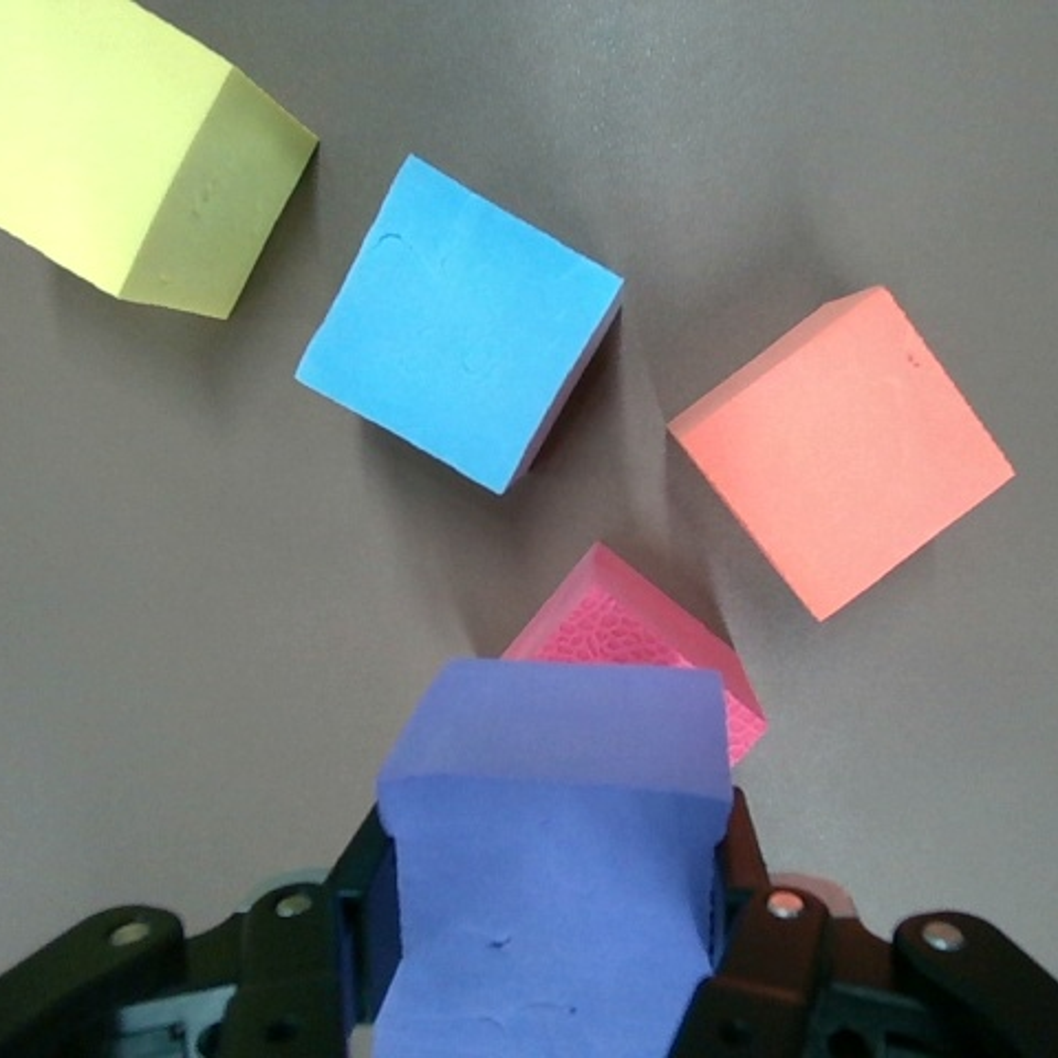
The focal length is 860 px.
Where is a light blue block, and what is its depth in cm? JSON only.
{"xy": [459, 336], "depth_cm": 20.8}
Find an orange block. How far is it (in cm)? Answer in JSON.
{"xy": [840, 441], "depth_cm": 21.1}
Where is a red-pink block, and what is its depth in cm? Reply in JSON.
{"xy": [605, 616], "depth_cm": 21.7}
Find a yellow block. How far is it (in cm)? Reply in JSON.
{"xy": [71, 120], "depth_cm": 19.7}
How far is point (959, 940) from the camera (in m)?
0.105
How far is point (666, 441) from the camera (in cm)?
27.1
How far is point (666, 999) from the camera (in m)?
0.138
